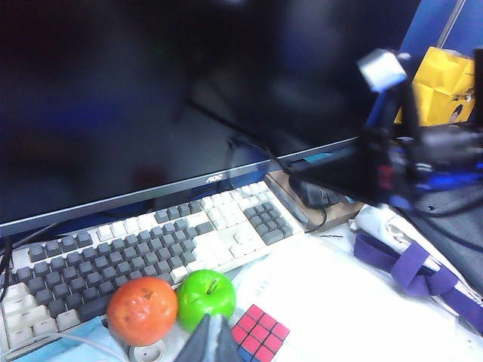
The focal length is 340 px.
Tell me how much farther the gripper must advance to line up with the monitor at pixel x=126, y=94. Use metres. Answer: About 0.240 m
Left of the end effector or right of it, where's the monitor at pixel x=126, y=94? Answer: Left
